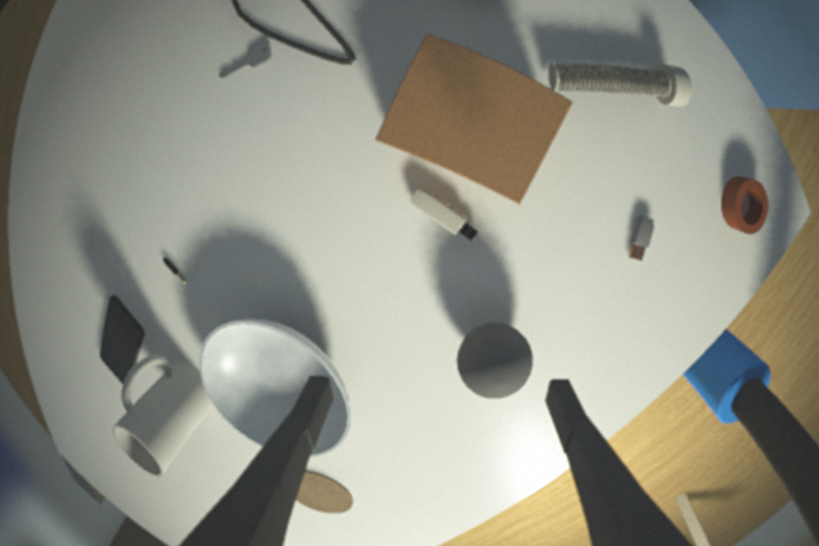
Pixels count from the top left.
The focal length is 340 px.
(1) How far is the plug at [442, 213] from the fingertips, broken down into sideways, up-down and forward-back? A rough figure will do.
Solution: right 0 inches, up 2 inches, forward 4 inches
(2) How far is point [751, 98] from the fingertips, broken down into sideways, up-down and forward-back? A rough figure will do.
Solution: right 11 inches, up 7 inches, forward 5 inches
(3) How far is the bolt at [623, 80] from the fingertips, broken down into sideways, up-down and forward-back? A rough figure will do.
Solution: right 5 inches, up 6 inches, forward 4 inches
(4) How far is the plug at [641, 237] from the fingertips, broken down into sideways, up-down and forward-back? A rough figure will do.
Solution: right 6 inches, up 2 inches, forward 4 inches
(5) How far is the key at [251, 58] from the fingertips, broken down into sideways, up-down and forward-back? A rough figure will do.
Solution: left 6 inches, up 7 inches, forward 5 inches
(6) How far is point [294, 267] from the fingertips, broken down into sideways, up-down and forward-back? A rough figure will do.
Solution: left 5 inches, up 1 inch, forward 5 inches
